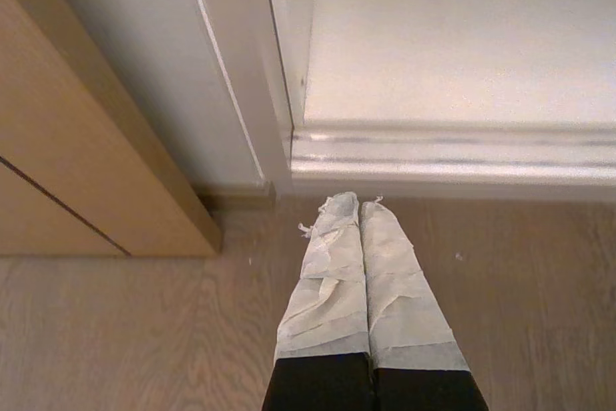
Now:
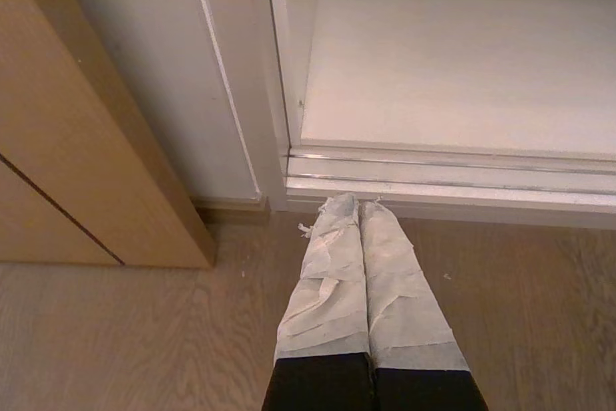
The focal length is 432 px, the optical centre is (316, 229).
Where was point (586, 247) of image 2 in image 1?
[602, 222]
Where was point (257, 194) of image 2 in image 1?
[261, 179]
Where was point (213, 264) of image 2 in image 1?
[219, 251]
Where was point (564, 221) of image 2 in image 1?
[580, 196]
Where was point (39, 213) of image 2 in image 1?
[39, 208]
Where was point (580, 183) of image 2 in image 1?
[596, 156]
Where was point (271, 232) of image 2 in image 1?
[278, 217]
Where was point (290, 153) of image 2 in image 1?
[294, 134]
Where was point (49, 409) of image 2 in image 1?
[64, 402]
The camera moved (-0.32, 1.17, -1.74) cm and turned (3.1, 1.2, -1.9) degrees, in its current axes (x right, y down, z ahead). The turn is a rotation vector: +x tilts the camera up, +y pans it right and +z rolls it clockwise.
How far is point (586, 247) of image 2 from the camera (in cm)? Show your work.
Match in image 1: (602, 222)
Lens distortion: small
Corrected for the turn = (602, 222) rotated by (-3.1, -1.2, 1.9) degrees = (589, 255)
Shift in y = 255 - 247 = 8 px, too small to triangulate
Estimated depth: about 77.6 cm
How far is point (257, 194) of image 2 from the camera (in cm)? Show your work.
Match in image 1: (261, 179)
Lens distortion: small
Corrected for the turn = (261, 179) rotated by (-3.1, -1.2, 1.9) degrees = (253, 201)
Shift in y = 201 - 194 = 7 px, too small to triangulate
Estimated depth: about 74.8 cm
